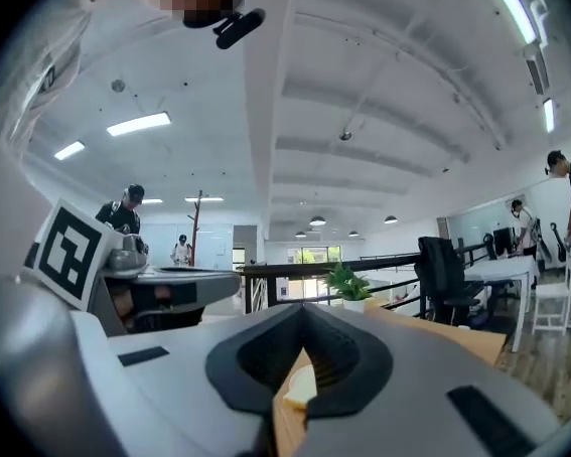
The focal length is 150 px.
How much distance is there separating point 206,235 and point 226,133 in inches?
143.05

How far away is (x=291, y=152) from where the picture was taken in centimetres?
357.6

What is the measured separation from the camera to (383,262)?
1.02 m

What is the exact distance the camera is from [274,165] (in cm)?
413.0

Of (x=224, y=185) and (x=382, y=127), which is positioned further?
(x=224, y=185)

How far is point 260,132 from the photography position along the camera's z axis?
122.1 centimetres

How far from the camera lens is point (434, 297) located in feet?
2.41

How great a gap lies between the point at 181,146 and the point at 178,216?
299.2 centimetres

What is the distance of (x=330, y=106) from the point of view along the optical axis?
2.13 m

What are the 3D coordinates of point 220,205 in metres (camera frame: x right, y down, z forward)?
(-2.453, -0.844, 5.532)

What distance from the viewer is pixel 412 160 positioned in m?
3.36

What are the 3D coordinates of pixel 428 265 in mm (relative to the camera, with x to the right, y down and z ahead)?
(1113, 290, 882)

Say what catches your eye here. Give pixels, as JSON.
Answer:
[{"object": "bread", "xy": [299, 385]}]

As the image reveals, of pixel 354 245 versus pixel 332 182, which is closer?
pixel 332 182

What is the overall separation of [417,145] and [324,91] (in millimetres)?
2811

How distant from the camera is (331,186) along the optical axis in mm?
4911

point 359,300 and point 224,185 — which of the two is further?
point 224,185

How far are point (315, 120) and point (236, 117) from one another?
1.53 metres
